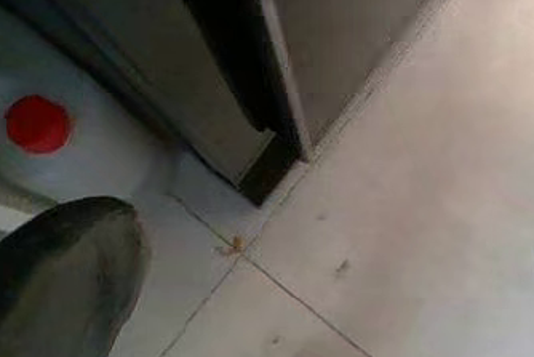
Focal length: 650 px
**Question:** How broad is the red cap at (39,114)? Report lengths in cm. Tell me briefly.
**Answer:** About 4.9cm.

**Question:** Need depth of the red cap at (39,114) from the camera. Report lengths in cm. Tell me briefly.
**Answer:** Looks like 48.6cm.

